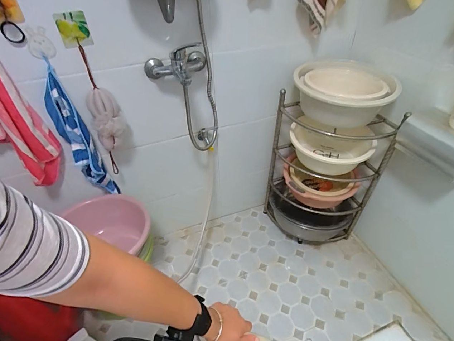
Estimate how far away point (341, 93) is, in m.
0.900
